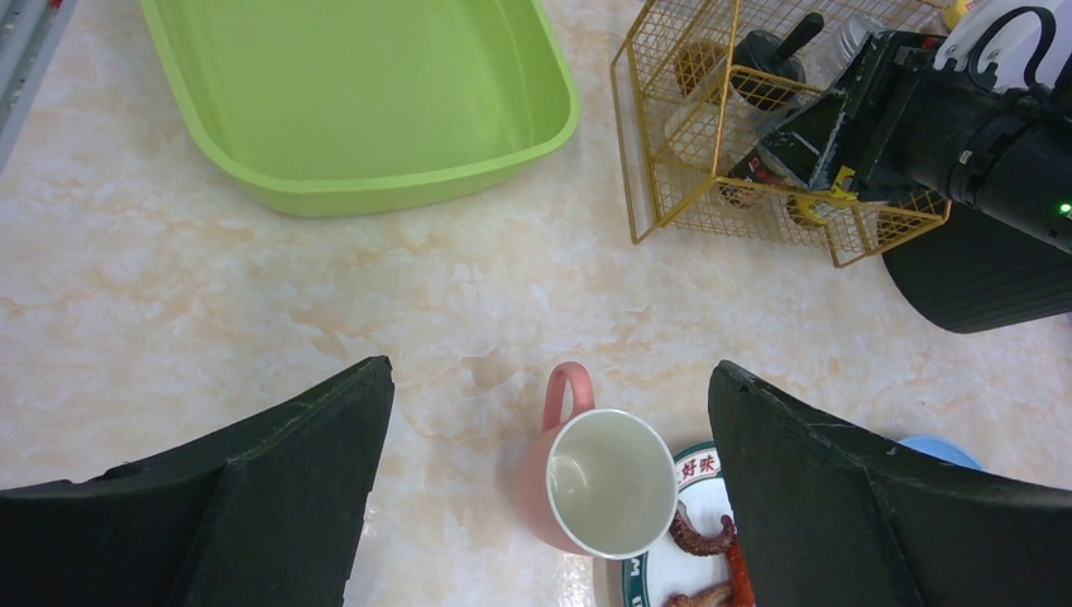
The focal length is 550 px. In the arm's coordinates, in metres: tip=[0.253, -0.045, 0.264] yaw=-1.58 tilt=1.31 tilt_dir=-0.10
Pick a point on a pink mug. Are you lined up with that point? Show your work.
Pink mug: at (593, 479)
Where the gripper would land, going straight down: (418, 477)
Offset right in the image ≈ 0.118 m
Offset up in the image ≈ 0.001 m
Image right, in the arm's axes = (cos(yaw), sin(yaw)) = (cos(-1.58), sin(-1.58)) = (-0.009, -1.000)
Image up, in the arm's axes = (-sin(yaw), cos(yaw)) = (1.000, -0.009)
Move = offset right * image right + offset up * image up = 0.118 * (-0.009, -1.000) + 0.001 * (1.000, -0.009) = (0.000, -0.118) m
Goal = tip + move = (0.253, -0.045) + (0.000, -0.118) = (0.253, -0.163) m
Length of the move = sqrt(0.000^2 + (-0.118)^2) = 0.118 m
Lined up (within 0.02 m)? 0.118 >= 0.02, so no
